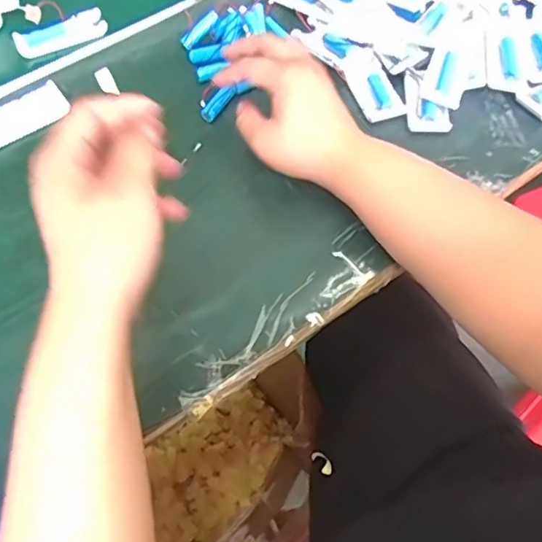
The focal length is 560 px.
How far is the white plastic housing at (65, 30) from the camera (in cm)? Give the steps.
Edge pixels: (16, 49), (106, 21)
True size ≈ 10.9 cm
Apparent size = √((106 − 16)² + (49 − 21)²) = 94 px
Distance = focal length × true size ÷ apparent size = 560 × 10.9 ÷ 94 = 64.9 cm
